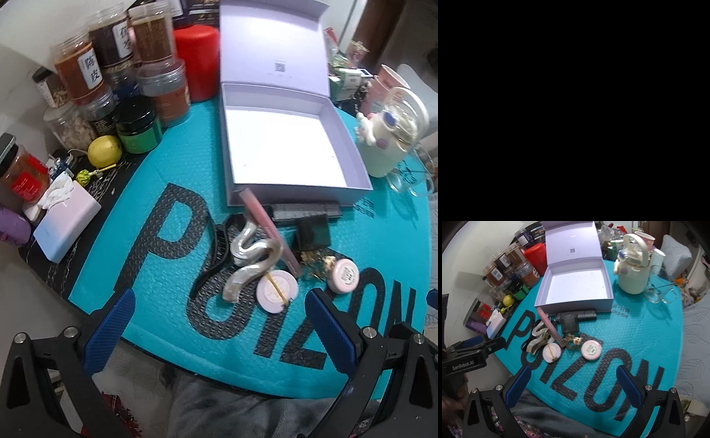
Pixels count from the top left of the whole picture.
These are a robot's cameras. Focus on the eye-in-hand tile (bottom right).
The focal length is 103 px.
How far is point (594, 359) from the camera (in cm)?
23.1
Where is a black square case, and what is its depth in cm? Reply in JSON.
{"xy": [569, 323], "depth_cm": 25.0}
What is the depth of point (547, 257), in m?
0.331
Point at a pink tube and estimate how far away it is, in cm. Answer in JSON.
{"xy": [551, 326], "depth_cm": 26.9}
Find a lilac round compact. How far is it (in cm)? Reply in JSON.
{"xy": [552, 353], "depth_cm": 26.4}
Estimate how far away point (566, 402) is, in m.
0.221
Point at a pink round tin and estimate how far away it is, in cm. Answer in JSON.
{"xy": [591, 350], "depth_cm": 23.7}
